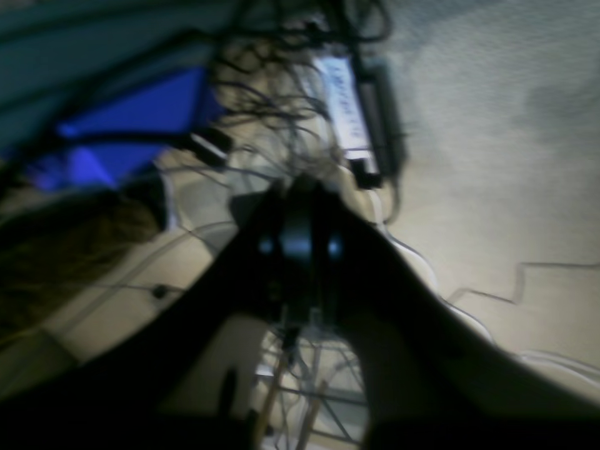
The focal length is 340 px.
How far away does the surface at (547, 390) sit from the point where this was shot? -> Depth: 4.8 centimetres.
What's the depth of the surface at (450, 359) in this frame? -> Close to 5.5 centimetres.
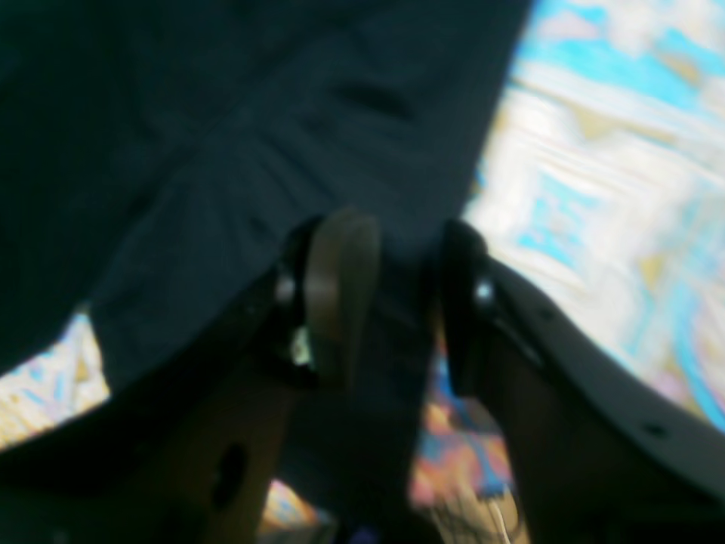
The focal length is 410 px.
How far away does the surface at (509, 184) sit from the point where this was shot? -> Depth: 14.9 centimetres.
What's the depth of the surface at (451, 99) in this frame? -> Close to 15.6 centimetres.
